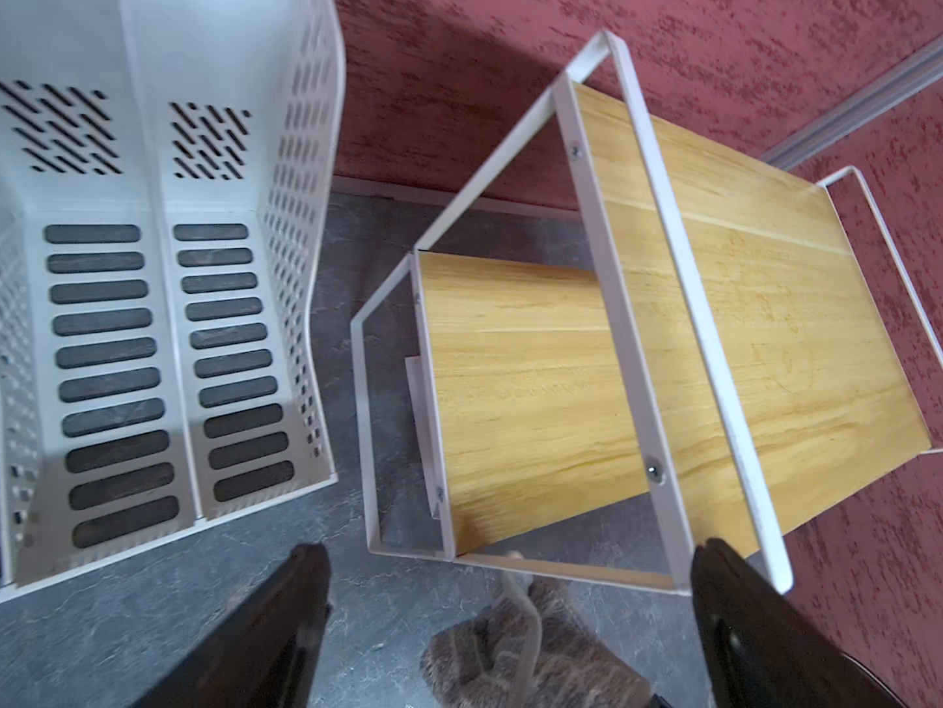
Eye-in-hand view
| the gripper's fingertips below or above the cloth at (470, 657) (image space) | above |
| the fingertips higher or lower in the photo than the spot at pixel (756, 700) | higher |
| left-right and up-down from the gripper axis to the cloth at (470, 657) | 0.021 meters left; 0.166 meters down |
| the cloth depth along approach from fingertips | 0.067 meters |
